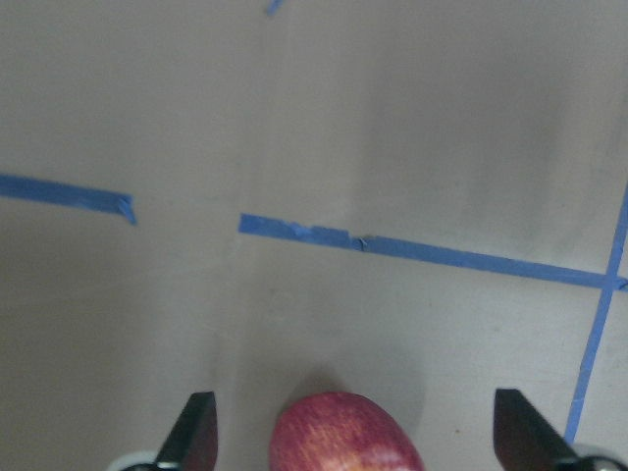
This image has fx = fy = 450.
(1) Estimate the vertical offset, in the end effector's frame, from the end-effector axis to the apple at pixel x=345, y=434.
A: 0.04 m up
B: 0.04 m down
Solution: B
(2) How far in front of the tool tip does the apple at pixel x=345, y=434 sit along the approach axis, ignoring sideways offset?
A: 0.03 m
B: 0.01 m
C: 0.05 m
D: 0.02 m
Solution: C
